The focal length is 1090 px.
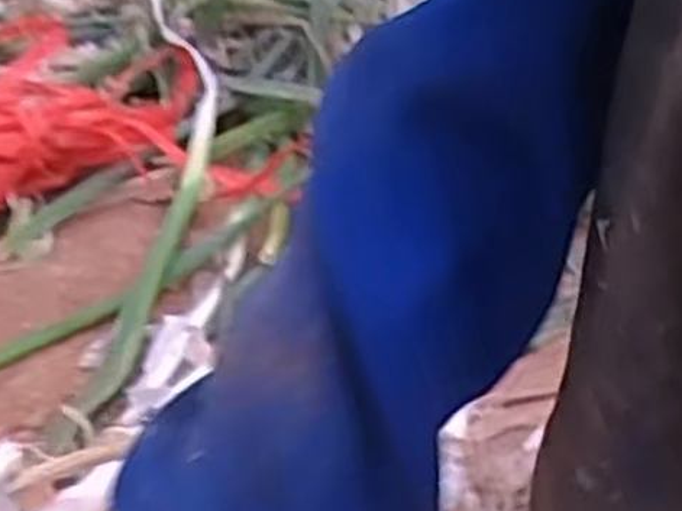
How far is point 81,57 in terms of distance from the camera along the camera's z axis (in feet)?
3.715

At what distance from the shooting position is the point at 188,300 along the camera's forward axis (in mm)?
865

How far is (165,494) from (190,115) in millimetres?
775

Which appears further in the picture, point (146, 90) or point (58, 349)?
point (146, 90)

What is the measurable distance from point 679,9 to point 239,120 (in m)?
0.835

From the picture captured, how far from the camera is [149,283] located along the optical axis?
87.2cm

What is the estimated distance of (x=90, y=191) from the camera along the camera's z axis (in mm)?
963

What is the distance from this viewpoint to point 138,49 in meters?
1.118

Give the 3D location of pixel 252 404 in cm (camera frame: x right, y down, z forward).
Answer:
(-2.6, 4.4, 32.7)

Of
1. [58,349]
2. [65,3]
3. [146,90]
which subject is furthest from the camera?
[65,3]

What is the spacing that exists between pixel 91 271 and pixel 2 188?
0.114 meters

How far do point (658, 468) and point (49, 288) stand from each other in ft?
2.170

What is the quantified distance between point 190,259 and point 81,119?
0.574 feet

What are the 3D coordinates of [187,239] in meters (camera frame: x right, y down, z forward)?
(-0.131, -0.014, 0.942)

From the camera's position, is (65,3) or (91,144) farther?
(65,3)

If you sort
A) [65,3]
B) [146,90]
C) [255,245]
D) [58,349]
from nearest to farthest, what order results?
[58,349] → [255,245] → [146,90] → [65,3]

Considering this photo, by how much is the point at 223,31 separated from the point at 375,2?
0.536ft

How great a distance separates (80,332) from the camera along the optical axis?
0.836 meters

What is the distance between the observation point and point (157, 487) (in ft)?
1.086

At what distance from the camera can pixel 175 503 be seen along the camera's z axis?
1.060 feet

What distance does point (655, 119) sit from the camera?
0.247 m

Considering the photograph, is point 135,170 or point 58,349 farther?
point 135,170

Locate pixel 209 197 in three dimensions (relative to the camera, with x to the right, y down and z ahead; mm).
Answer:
(-114, -51, 949)
